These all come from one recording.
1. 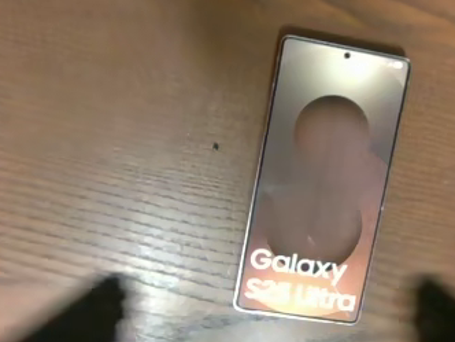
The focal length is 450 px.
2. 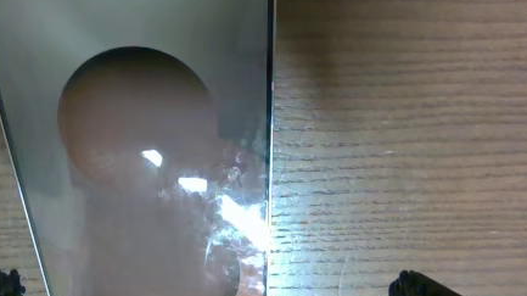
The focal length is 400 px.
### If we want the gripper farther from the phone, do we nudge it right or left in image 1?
Left.

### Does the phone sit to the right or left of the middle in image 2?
Left.

